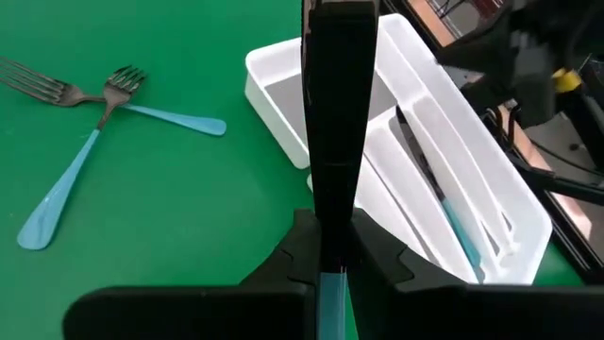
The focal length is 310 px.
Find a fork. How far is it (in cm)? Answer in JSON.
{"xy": [34, 237], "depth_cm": 20.4}
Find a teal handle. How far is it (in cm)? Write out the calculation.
Location: (468, 246)
Endpoints: (443, 200), (479, 266)
Apparent size = sqrt((479 - 443)**2 + (266 - 200)**2) = 75 px
True size ~ 9.9 cm
Depth = focal length * true size / apparent size = 310 * 9.9 / 75 = 40.9 cm
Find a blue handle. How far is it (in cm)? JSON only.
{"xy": [209, 126], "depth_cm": 29.4}
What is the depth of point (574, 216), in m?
0.571
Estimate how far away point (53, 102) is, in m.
0.239
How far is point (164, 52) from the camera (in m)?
0.304
